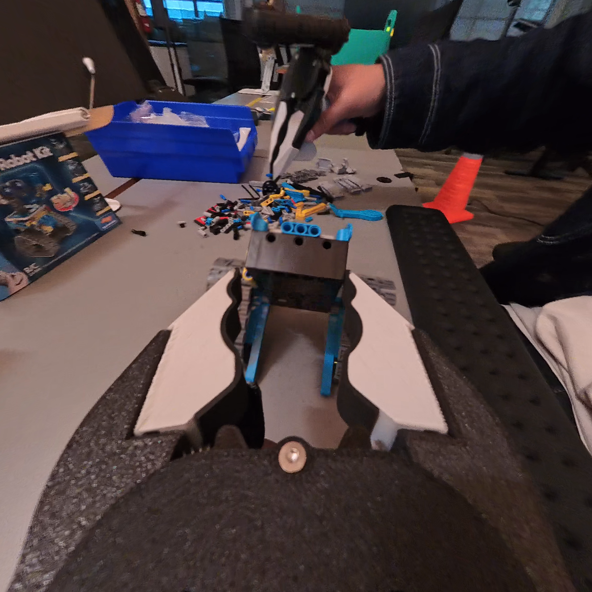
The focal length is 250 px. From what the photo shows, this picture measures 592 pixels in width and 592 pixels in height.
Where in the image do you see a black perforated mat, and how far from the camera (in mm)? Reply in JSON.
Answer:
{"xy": [464, 320], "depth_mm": 260}

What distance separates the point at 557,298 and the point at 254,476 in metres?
0.44

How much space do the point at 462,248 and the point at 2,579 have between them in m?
0.51

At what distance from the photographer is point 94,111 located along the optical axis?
1.153 feet

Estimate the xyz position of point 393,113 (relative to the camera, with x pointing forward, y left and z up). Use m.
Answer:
(0.349, -0.137, 0.256)

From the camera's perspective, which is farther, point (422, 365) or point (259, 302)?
point (259, 302)

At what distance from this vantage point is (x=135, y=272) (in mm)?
320

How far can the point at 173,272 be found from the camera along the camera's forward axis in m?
0.32

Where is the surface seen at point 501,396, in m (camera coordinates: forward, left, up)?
(0.204, -0.169, -0.083)

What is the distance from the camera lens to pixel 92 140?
0.46m

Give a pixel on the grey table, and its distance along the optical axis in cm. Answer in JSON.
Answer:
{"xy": [128, 304], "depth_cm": 28.2}

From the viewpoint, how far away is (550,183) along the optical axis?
2.53m

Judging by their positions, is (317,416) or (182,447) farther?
(317,416)

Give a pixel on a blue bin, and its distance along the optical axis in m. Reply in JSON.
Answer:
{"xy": [173, 141], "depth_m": 0.460}

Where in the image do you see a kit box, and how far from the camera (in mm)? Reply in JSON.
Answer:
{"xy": [48, 208], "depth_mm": 306}

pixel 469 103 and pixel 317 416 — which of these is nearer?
pixel 317 416

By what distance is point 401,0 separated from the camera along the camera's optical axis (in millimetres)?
4149

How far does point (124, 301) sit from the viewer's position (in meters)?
0.29

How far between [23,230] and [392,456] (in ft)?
1.38

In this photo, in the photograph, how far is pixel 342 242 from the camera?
136mm

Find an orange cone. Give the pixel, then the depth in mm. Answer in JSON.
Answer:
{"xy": [458, 192], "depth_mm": 1756}

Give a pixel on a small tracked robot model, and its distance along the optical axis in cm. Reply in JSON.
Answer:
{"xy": [296, 256], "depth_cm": 13.4}

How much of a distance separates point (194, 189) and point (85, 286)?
0.28m
